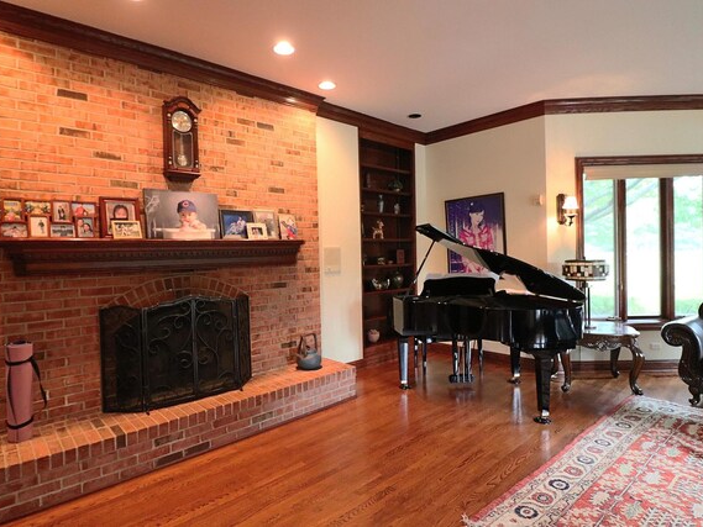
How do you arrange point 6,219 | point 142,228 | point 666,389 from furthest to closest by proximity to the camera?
point 666,389
point 142,228
point 6,219

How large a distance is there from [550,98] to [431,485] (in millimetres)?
4074

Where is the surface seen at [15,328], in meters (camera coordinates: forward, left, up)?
(2.60, 2.12, -0.41)

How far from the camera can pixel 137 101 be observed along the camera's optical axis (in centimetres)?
315

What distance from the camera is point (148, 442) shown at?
2714mm

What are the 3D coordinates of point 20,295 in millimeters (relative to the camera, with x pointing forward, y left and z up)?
(2619, 2105, -204)

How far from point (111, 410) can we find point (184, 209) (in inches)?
61.3

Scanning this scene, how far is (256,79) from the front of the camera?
12.4 feet

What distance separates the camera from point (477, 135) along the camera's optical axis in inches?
211

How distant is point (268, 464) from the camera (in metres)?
2.80

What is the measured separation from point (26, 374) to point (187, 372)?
1.02 m

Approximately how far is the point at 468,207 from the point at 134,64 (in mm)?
4016

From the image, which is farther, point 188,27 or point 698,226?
point 698,226

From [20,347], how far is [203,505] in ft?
4.73

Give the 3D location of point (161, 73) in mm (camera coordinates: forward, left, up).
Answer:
(3275, 1497, 1494)

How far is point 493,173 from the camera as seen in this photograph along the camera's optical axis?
525 centimetres

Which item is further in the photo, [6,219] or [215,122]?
[215,122]

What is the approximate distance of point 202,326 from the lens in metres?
3.31

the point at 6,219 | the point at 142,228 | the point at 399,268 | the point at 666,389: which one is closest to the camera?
the point at 6,219

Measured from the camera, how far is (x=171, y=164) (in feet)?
10.7

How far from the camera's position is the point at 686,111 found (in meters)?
4.71

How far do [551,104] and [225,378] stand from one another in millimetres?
4358

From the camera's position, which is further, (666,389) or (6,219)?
(666,389)
